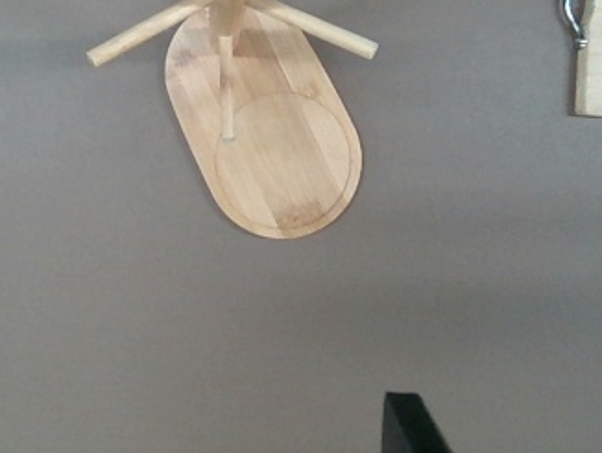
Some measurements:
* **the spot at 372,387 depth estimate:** 67 centimeters.
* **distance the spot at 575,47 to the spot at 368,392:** 36 centimeters.
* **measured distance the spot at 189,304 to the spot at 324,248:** 13 centimeters.
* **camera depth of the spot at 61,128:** 61 centimeters.
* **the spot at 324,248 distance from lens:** 65 centimeters.
